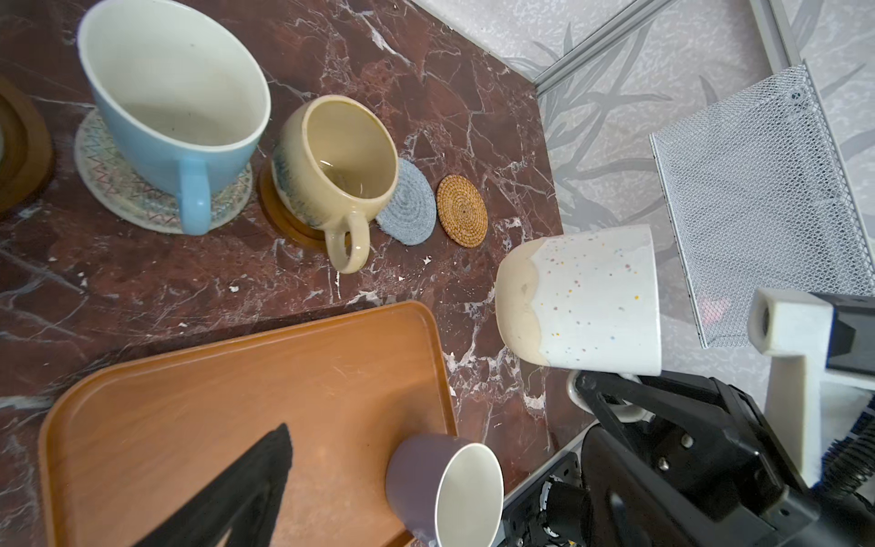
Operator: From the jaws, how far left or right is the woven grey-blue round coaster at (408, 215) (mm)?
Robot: Just about 31 mm left.
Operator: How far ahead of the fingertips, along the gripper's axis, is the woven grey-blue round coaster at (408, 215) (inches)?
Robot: About 12.6 in, forward only.
